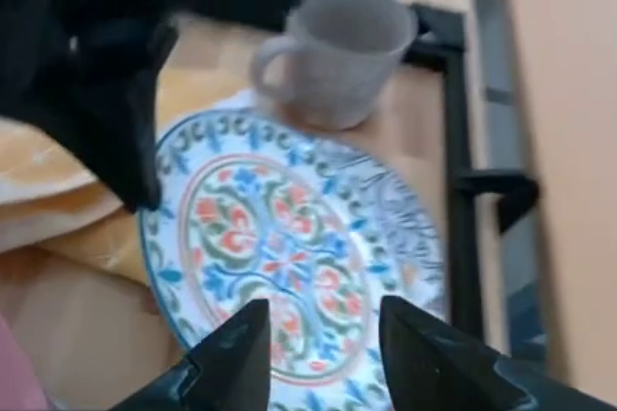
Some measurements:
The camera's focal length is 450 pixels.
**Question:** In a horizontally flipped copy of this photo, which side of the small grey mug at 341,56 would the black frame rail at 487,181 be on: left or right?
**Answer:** left

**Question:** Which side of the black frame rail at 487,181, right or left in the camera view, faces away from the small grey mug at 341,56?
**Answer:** right

